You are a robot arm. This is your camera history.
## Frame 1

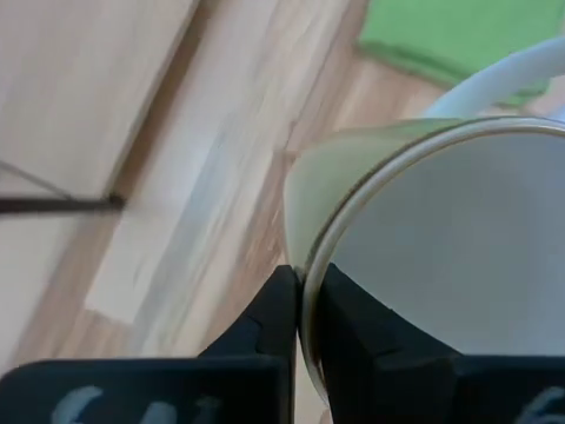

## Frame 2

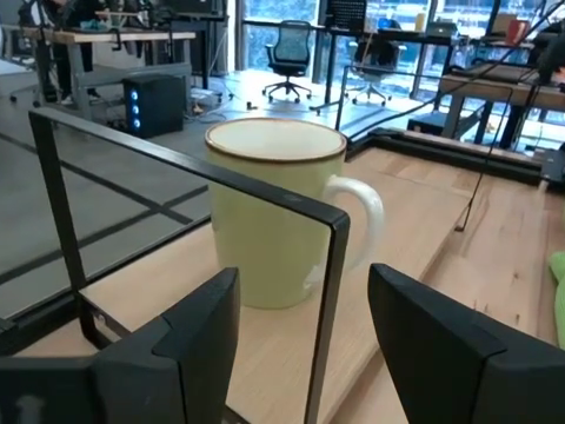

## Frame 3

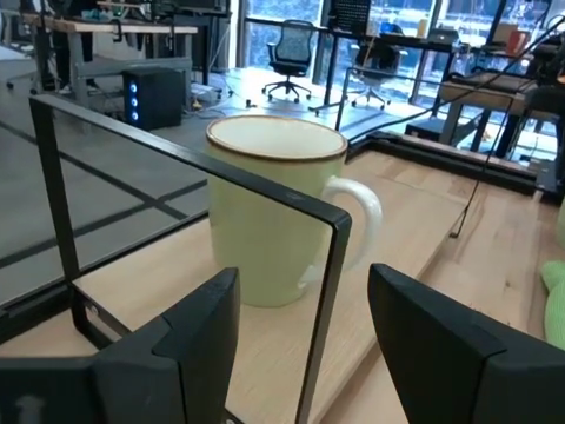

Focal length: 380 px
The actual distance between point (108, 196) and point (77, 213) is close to 24.6 centimeters.
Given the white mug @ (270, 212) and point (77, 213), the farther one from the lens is point (77, 213).
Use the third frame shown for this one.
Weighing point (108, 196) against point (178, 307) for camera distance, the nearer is point (178, 307).
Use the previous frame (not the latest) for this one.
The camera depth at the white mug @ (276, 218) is 24.1 centimeters.
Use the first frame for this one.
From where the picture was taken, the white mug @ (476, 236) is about 12.1 centimeters away.
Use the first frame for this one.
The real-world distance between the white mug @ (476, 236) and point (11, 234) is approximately 34.2 centimeters.
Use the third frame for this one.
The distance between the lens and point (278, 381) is 22.6 centimeters.
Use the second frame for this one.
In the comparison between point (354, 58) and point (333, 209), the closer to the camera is point (333, 209).
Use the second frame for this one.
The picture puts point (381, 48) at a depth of 401.2 centimeters.
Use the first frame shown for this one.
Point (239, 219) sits 31.9 centimeters from the camera.
